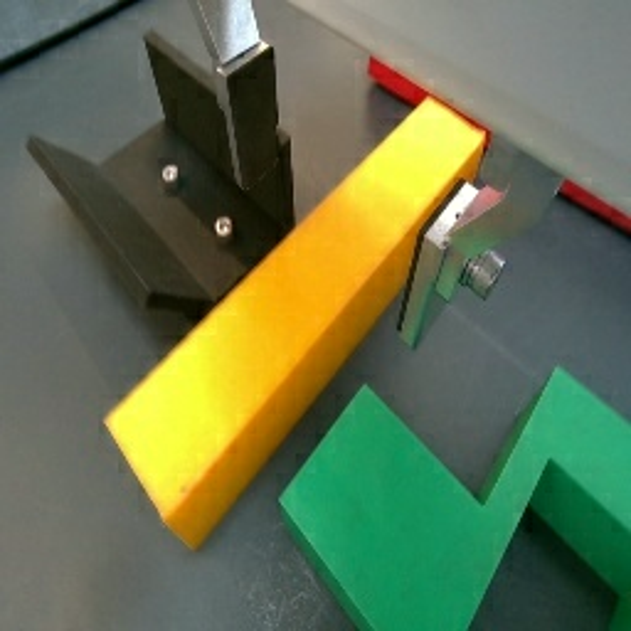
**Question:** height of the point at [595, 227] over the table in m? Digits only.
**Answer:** 0.000

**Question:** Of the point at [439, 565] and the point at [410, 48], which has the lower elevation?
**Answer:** point at [439, 565]

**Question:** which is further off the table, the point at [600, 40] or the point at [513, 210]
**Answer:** point at [600, 40]

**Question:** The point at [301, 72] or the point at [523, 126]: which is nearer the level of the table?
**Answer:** point at [301, 72]

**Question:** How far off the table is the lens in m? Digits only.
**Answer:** 0.160

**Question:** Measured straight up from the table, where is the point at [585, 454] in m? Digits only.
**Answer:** 0.030

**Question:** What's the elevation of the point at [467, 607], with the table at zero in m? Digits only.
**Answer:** 0.030

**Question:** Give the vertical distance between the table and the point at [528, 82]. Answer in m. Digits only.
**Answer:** 0.132

